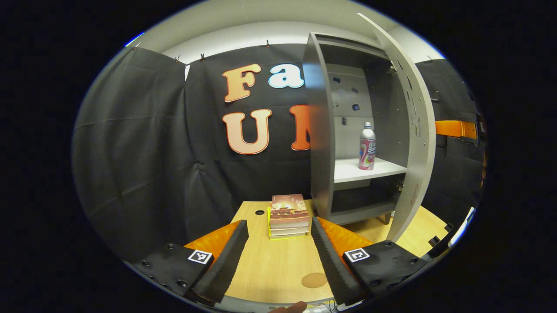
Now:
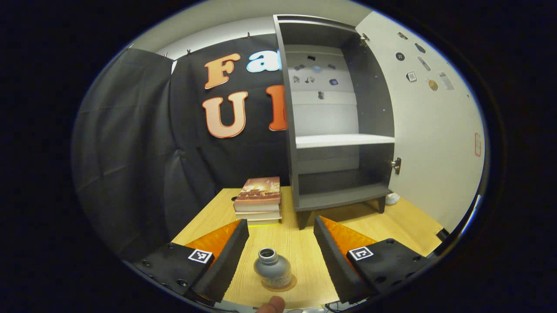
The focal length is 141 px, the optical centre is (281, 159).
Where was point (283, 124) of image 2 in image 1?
[305, 145]
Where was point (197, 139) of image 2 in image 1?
[216, 153]
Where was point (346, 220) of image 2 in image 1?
[358, 230]
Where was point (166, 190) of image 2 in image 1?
[186, 203]
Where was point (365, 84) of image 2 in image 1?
[385, 113]
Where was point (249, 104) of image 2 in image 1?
[273, 123]
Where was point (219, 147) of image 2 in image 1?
[239, 162]
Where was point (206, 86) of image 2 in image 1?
[226, 99]
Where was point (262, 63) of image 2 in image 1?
[284, 78]
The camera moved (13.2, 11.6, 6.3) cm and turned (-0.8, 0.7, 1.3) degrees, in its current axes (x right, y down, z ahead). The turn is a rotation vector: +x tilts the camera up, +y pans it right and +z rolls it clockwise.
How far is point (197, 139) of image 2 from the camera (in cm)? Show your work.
Match in image 1: (216, 153)
Lens distortion: too large to triangulate
Estimated depth ≈ 89.3 cm
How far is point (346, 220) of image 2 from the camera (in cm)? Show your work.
Match in image 1: (358, 230)
Lens distortion: too large to triangulate
Estimated depth ≈ 47.3 cm
